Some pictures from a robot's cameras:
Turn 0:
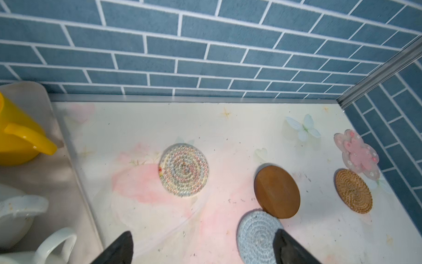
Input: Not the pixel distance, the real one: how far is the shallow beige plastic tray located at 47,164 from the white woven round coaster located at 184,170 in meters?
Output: approximately 0.24 meters
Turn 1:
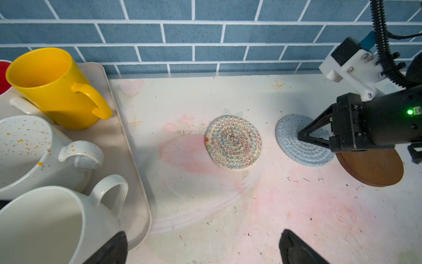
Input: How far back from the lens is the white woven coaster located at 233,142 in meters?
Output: approximately 0.29 meters
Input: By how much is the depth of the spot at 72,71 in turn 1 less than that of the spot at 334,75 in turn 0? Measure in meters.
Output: 0.32 meters
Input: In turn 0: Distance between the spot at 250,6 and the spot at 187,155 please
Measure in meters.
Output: approximately 0.28 meters
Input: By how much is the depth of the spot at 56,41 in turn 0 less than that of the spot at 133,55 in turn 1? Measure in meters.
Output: 0.09 meters
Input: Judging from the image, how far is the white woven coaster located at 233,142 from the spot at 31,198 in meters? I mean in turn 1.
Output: approximately 0.26 meters
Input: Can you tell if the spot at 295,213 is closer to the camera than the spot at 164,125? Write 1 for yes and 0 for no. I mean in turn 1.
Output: 1
